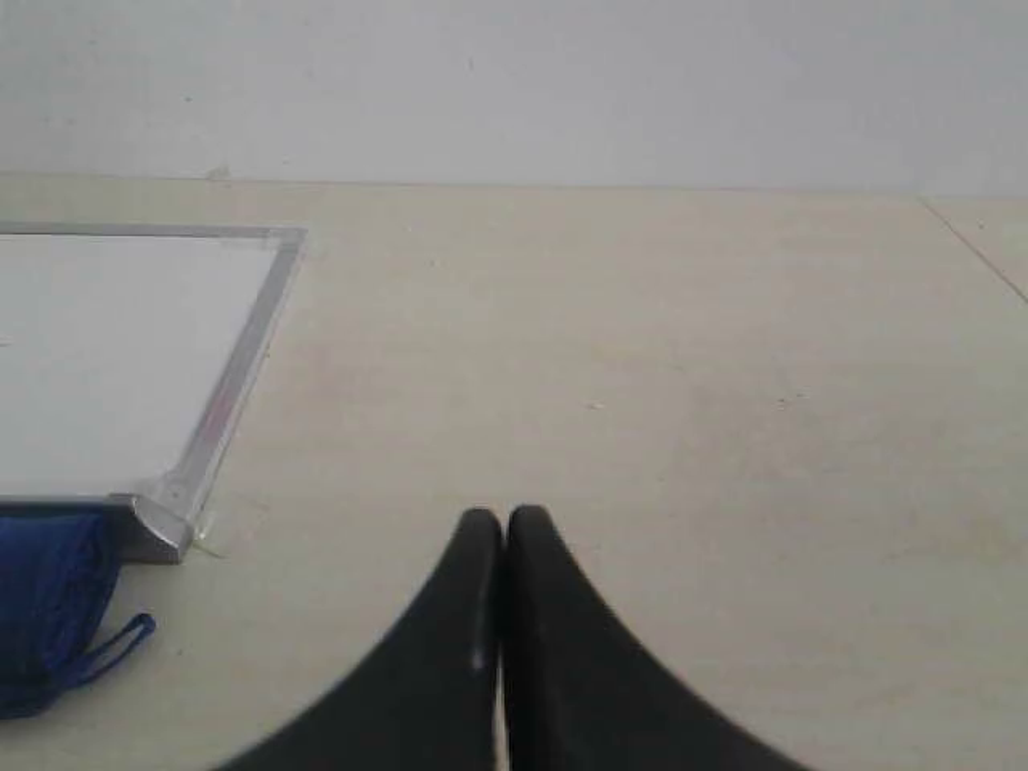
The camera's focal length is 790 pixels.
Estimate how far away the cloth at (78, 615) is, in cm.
30.0
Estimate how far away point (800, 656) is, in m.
0.303
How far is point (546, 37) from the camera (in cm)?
59.4
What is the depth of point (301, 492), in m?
0.369
